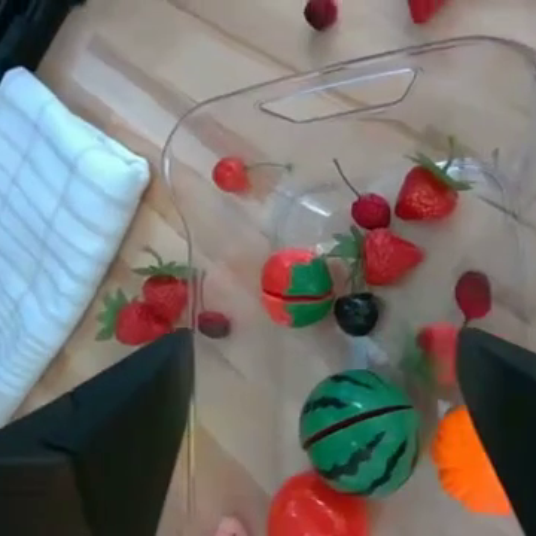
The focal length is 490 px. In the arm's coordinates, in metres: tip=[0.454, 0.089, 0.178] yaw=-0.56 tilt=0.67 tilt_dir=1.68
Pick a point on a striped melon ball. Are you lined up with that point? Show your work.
Striped melon ball: at (356, 426)
Spot straight below the gripper: (456, 340)
Gap right in the image ~ -0.039 m
Gap up in the image ~ -0.040 m
Image right, in the arm's axes = (cos(yaw), sin(yaw)) = (cos(-0.56), sin(-0.56)) = (0.847, -0.531)
Image up, in the arm's axes = (-sin(yaw), cos(yaw)) = (0.531, 0.847)
Move = gap right * image right + gap up * image up = -0.039 * (0.847, -0.531) + (-0.040) * (0.531, 0.847) = (-0.054, -0.013) m
New position = tip + move = (0.454, 0.089) + (-0.054, -0.013) = (0.400, 0.076) m
Distance to move = sqrt((-0.054)**2 + (-0.013)**2) = 0.056 m
Lined up (within 0.02 m)? 0.056 >= 0.02, so no
